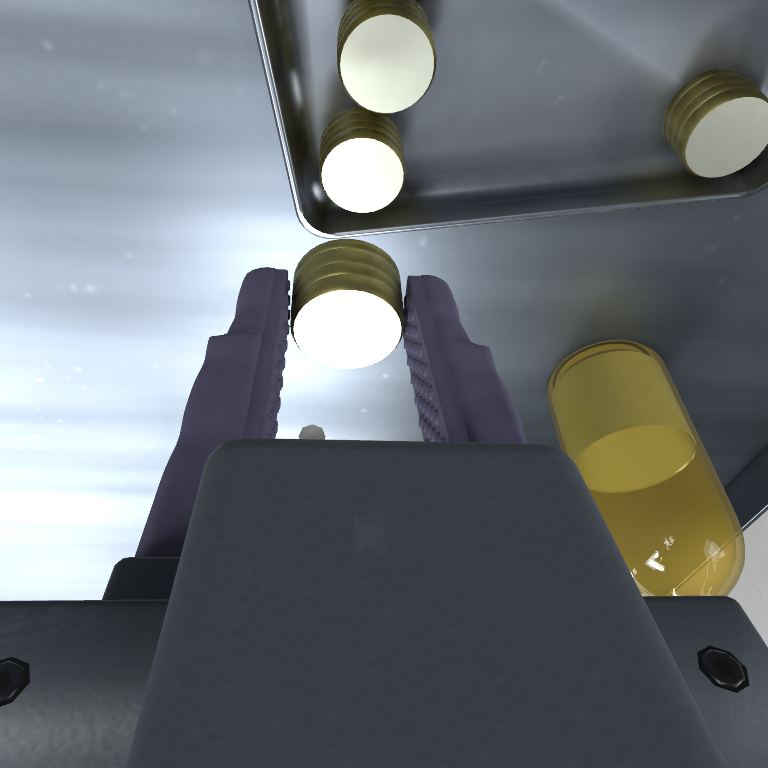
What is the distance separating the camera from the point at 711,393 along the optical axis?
1.102ft

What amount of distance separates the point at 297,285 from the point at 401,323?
2.8 cm

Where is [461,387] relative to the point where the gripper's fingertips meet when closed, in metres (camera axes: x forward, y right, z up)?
(-0.049, 0.025, -0.023)

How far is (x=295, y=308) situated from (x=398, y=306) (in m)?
0.03

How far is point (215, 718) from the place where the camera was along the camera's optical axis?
0.102 ft

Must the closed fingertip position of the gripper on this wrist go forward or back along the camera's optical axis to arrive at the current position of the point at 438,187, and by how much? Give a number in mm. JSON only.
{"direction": "forward", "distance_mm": 63}

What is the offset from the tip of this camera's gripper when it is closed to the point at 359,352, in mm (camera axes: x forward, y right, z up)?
(-6, 4, -15)

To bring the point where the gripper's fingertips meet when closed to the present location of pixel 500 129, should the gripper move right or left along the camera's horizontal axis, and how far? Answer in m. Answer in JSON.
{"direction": "right", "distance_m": 0.051}

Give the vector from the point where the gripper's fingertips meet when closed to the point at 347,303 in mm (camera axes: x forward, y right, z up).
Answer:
(-18, 1, -3)

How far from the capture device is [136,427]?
0.34m

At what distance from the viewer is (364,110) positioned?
204 mm

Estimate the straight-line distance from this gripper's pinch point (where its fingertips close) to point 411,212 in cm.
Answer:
7.5

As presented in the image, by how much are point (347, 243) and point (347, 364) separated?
0.03 meters

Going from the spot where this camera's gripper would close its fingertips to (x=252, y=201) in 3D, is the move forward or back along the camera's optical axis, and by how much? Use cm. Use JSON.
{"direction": "forward", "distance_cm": 6.9}

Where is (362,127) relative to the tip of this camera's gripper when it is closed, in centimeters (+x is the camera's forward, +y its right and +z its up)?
(3.1, 0.3, 6.0)

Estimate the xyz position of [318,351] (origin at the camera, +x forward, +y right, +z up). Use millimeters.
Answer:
(160, -17, 8)

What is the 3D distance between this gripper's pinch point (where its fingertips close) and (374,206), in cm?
6.0

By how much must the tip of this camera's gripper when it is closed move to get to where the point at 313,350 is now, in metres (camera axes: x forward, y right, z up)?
(-0.007, -0.008, -0.014)

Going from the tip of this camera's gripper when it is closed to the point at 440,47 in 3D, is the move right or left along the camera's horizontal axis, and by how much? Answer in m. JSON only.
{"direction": "right", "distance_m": 0.028}

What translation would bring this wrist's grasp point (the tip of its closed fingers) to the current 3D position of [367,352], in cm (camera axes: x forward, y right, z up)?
(-0.6, 0.6, -1.5)
